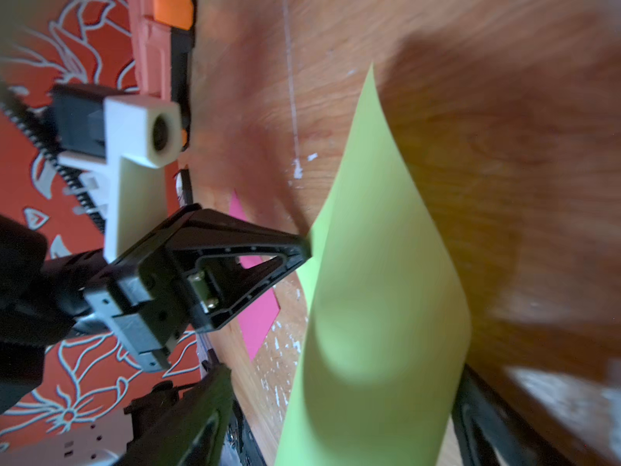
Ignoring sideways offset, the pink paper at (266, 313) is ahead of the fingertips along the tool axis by 14 cm.
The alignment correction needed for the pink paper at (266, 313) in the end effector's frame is 8 cm to the left and 10 cm down.
